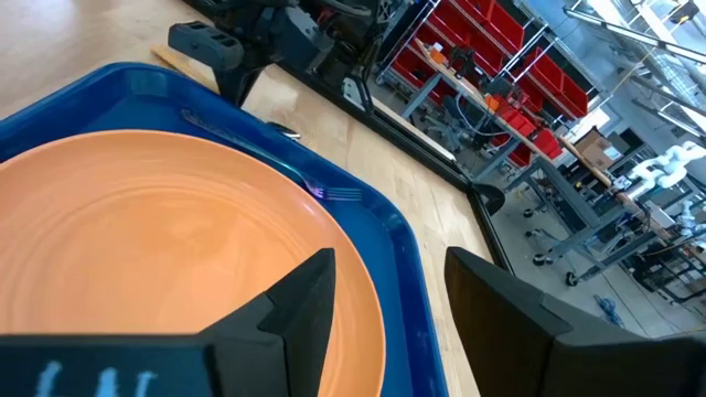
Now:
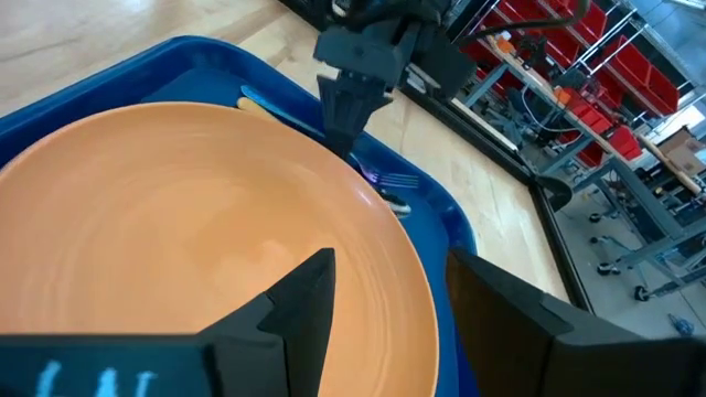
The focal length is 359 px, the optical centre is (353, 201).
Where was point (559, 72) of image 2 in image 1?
[488, 80]
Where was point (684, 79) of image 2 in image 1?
[590, 86]
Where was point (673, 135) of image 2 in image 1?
[586, 134]
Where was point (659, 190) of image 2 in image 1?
[578, 184]
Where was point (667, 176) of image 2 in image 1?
[584, 172]
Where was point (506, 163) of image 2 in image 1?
[445, 173]
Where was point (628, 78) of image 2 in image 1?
[546, 85]
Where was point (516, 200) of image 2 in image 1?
[456, 207]
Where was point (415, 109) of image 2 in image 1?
[357, 127]
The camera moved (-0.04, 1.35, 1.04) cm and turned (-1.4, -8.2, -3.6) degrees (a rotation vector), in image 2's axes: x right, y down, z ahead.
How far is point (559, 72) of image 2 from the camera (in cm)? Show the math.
Same point in image 1: (488, 80)
Lens distortion: small
With the camera's turn undone = (488, 80) rotated by (1.4, 8.2, 3.6) degrees = (560, 72)
Shift in x = 560 − 559 = 1 px, too small to triangulate
Estimated depth ≈ 301.2 cm
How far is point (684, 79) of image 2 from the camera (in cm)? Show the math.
Same point in image 1: (590, 86)
Lens distortion: small
With the camera's turn undone = (590, 86) rotated by (1.4, 8.2, 3.6) degrees = (683, 81)
Shift in y = 81 − 79 = 2 px, too small to triangulate
Estimated depth ≈ 359.0 cm
